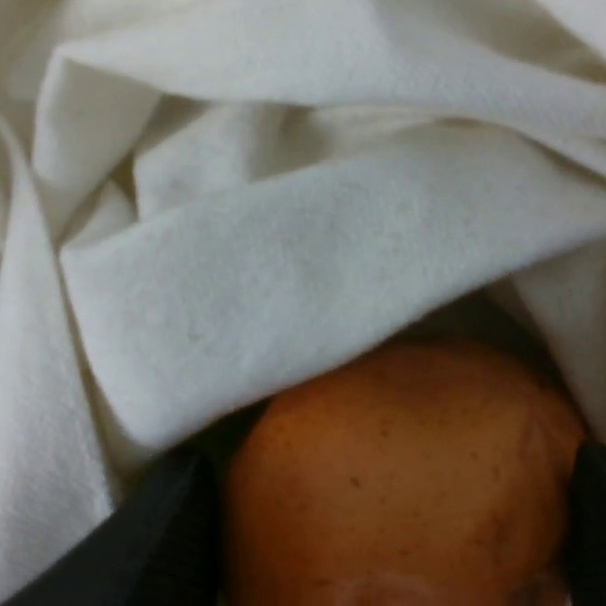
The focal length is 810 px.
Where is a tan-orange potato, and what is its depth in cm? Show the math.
Position in the image: (404, 461)
Opposite edges: (229, 472), (570, 472)
Span in the image = 570 - 229 = 341 px
Real span ≈ 4.6 cm
Distance from the camera = focal length × real span / span in the image = 810 × 4.6 / 341 = 10.9 cm
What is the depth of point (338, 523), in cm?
9.8
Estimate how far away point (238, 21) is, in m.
0.107
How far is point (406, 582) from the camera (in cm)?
9.6
